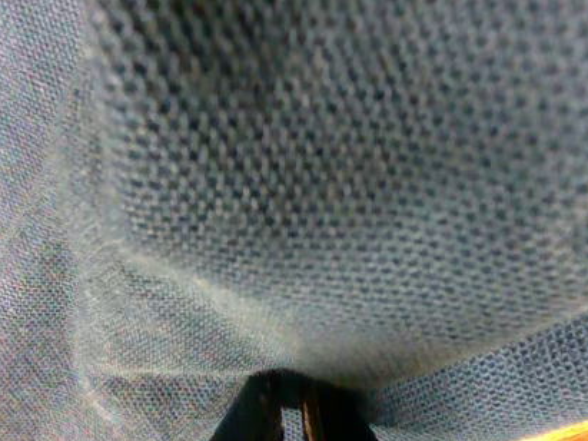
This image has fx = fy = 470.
> What's the depth to the spot at pixel x=388, y=151?
Options: 0.116 m | 0.031 m | 0.060 m | 0.222 m
0.060 m
> Which has the larger depth value, the spot at pixel x=314, y=199 or the spot at pixel x=36, y=335?
Options: the spot at pixel x=314, y=199 | the spot at pixel x=36, y=335
the spot at pixel x=36, y=335
> Work out how far the spot at pixel x=265, y=198 is from the camera's viewpoint.
Options: 0.031 m | 0.064 m | 0.135 m
0.064 m
